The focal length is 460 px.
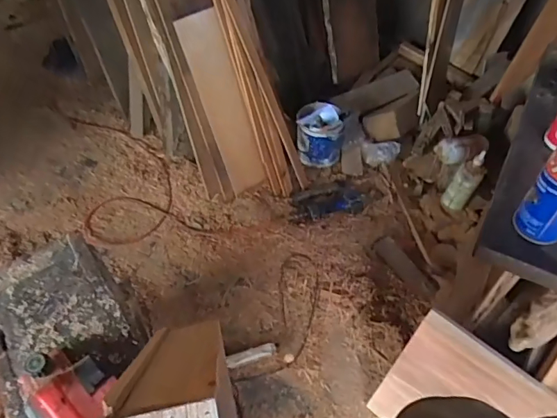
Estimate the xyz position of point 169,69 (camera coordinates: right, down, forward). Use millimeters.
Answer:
(-393, -503, 1637)

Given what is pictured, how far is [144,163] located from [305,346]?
3.405ft

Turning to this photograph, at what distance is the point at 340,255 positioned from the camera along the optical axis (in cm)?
160.8

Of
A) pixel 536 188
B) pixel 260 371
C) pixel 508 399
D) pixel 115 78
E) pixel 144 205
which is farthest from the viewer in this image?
pixel 115 78

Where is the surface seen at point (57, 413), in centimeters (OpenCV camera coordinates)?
(-34.5, 31.9, 71.1)

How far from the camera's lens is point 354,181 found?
1.850 m

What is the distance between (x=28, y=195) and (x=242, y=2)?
1137mm

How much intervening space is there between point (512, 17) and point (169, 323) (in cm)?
189.0

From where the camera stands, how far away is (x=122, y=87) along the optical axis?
201.2 centimetres

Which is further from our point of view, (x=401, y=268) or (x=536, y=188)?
(x=401, y=268)

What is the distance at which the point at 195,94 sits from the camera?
5.441 ft

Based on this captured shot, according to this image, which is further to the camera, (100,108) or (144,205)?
(100,108)

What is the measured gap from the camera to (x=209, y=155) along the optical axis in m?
1.726

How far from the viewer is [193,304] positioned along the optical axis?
5.106 feet

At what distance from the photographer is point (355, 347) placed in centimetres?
143.7

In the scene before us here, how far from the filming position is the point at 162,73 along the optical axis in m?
1.724

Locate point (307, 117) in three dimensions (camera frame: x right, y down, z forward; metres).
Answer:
(0.110, -0.350, 1.747)

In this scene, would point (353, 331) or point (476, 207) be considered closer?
point (353, 331)

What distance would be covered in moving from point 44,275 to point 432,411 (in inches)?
35.29

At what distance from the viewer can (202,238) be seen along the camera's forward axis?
66.98 inches

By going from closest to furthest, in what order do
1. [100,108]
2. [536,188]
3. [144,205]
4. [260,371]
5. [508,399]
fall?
[536,188]
[508,399]
[260,371]
[144,205]
[100,108]

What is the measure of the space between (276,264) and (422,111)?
3.111 feet

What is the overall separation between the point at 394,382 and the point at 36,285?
3.064 ft
